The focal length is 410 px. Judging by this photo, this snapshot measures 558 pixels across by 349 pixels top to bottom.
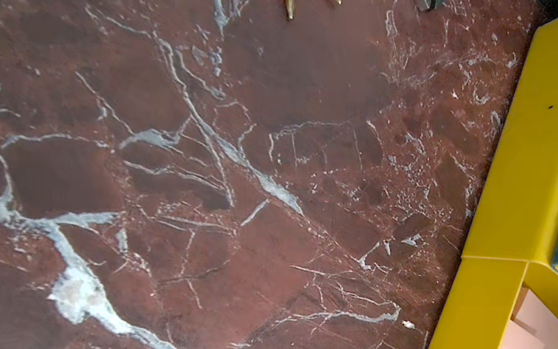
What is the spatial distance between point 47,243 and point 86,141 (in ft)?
0.160

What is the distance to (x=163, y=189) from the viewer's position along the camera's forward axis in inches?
9.13

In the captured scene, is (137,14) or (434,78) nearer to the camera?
(137,14)

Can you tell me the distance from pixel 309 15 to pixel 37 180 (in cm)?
17.4

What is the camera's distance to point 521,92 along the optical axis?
0.321m

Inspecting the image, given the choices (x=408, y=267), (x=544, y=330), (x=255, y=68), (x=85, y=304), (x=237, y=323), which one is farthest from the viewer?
(x=544, y=330)

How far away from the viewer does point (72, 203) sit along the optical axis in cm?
21.7

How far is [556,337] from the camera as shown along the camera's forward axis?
0.307 meters

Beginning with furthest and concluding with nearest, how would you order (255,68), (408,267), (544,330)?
1. (544,330)
2. (408,267)
3. (255,68)

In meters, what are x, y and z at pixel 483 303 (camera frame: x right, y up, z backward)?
(0.137, -0.080, -0.250)

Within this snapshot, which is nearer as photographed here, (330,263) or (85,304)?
(85,304)

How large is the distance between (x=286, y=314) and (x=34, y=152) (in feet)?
0.486

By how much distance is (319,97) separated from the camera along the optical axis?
272 millimetres

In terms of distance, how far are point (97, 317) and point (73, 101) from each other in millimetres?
99

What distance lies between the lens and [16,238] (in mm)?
207

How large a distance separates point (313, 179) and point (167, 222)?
0.090 m

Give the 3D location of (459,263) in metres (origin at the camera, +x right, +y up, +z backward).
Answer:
(0.142, -0.065, -0.299)

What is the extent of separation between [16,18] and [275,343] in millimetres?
197

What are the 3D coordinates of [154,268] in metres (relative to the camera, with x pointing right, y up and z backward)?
(-0.063, -0.047, -0.225)

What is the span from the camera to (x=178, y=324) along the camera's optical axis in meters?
0.225

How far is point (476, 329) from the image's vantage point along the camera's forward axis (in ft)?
0.802

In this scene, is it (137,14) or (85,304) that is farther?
(137,14)

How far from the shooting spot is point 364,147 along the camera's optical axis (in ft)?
0.916
